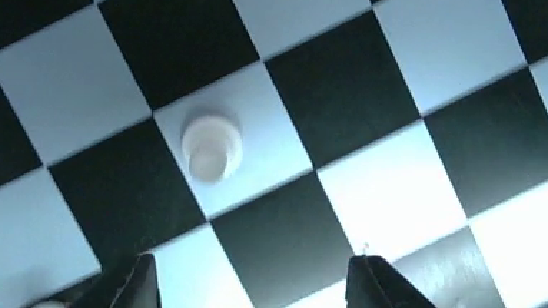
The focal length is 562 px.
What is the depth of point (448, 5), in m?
0.145
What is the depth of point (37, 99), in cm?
14.4
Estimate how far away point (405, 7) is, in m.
0.145
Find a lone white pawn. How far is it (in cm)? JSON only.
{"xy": [212, 145], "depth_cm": 14.3}
